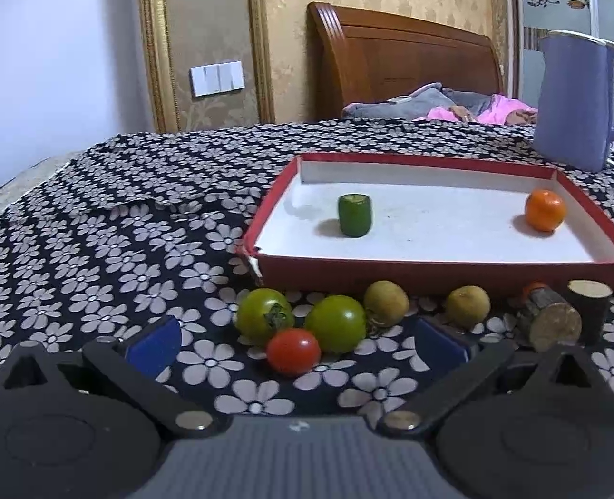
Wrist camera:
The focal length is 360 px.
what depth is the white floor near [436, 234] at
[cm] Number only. 29.2
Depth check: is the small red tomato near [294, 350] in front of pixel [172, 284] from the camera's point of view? yes
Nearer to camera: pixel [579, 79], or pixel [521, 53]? pixel [579, 79]
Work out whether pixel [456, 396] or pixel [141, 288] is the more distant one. pixel [141, 288]
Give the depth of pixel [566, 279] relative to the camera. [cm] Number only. 19.6
